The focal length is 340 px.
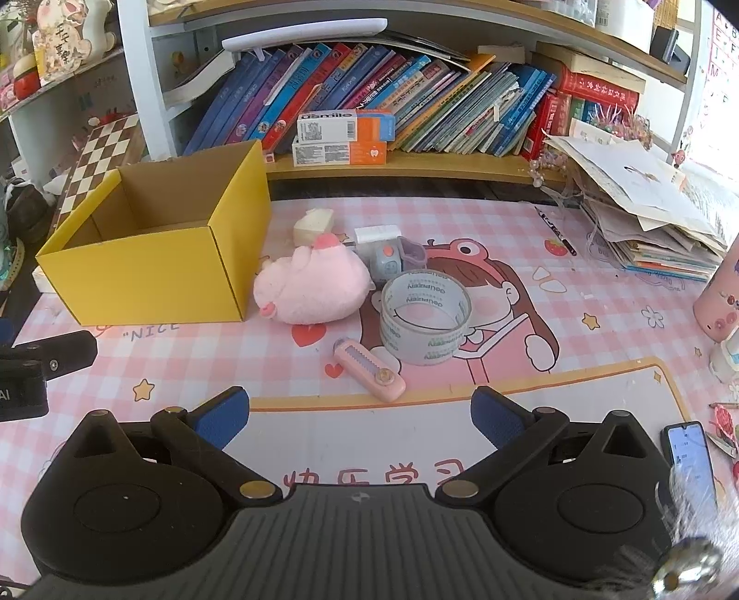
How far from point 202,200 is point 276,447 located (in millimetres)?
375

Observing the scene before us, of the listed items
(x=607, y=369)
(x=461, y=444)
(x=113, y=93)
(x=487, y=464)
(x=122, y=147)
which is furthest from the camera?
(x=113, y=93)

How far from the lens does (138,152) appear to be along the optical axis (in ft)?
1.495

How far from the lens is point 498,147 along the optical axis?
537mm

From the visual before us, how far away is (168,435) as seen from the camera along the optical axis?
72 millimetres

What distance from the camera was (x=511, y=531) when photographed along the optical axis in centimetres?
4.3

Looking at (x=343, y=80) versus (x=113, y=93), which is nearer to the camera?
(x=343, y=80)

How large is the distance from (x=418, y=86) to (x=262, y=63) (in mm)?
249

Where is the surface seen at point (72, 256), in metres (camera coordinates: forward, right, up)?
(0.260, -0.294, 0.053)

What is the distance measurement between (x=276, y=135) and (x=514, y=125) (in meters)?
0.411

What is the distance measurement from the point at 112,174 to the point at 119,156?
0.065 metres

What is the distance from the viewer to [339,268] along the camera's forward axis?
0.954 feet

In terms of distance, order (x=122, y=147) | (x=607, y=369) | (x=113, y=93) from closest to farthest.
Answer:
1. (x=607, y=369)
2. (x=122, y=147)
3. (x=113, y=93)

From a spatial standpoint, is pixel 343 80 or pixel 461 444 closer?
pixel 461 444

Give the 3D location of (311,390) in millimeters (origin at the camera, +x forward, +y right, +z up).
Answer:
(288, -40, -71)

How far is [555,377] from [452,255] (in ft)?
0.641

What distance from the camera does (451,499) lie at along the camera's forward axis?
5.4cm

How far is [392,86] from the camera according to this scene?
1.487 feet

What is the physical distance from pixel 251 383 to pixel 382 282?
166mm

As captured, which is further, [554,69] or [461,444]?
[554,69]

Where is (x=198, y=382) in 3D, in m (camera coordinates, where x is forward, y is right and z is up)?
(0.290, -0.148, -0.069)

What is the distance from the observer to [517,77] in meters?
0.435

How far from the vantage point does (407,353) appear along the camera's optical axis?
29.7cm
